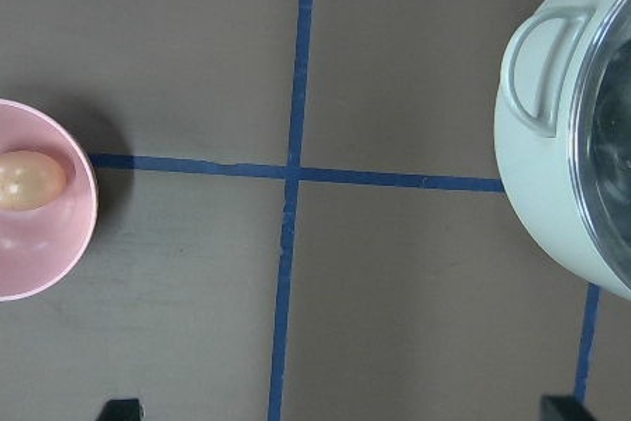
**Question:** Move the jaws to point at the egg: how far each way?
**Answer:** 193 millimetres left; 27 millimetres up

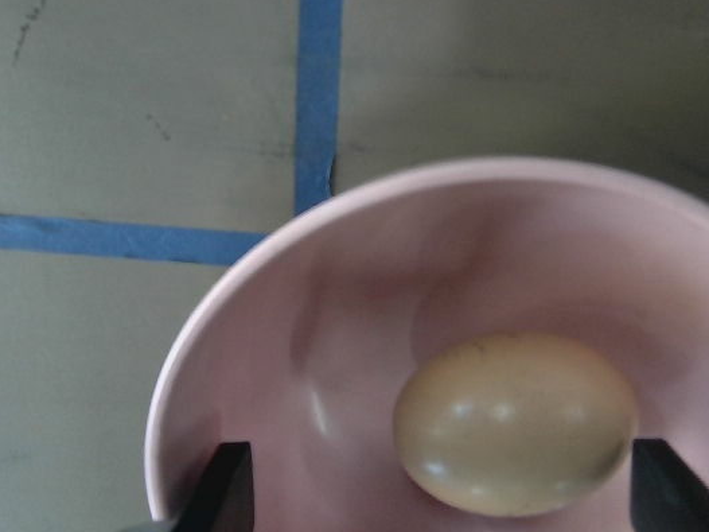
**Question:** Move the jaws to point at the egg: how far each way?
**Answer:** 14 millimetres right; 20 millimetres up

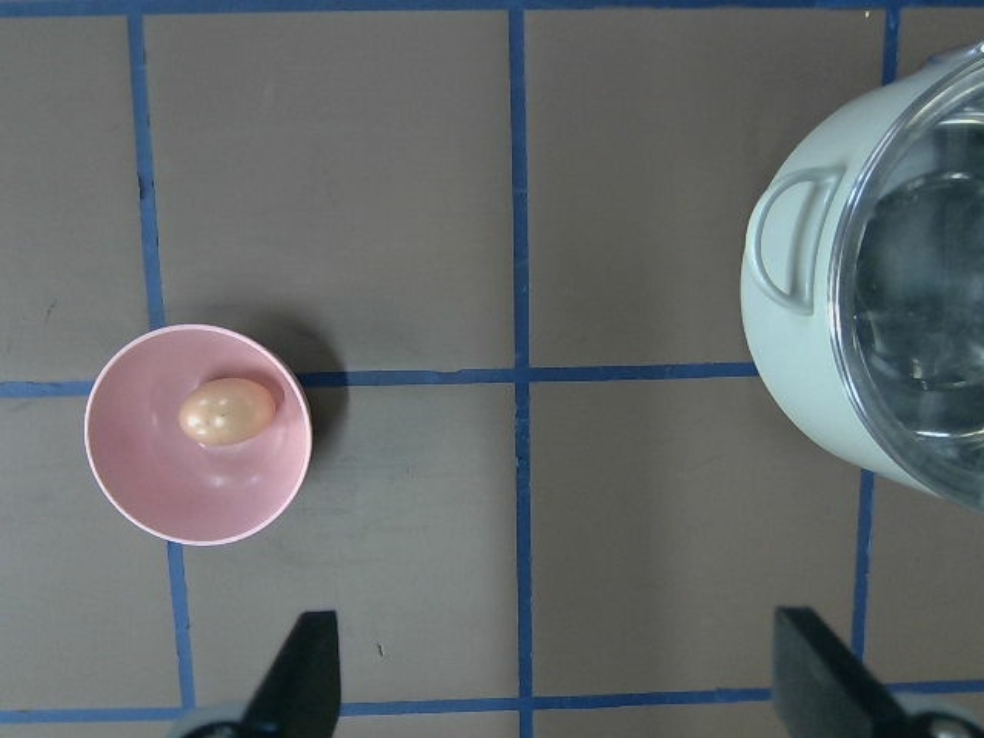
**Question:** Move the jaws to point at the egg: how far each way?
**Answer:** 179 millimetres left; 3 millimetres up

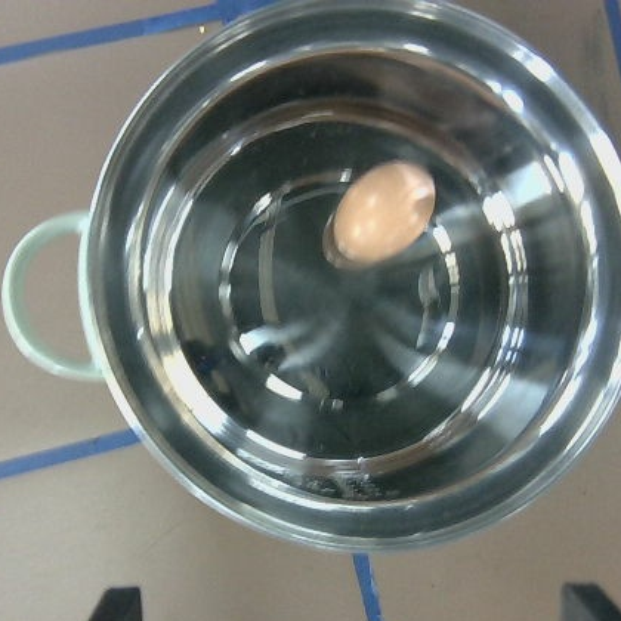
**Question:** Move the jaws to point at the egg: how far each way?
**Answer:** 31 millimetres right; 110 millimetres up

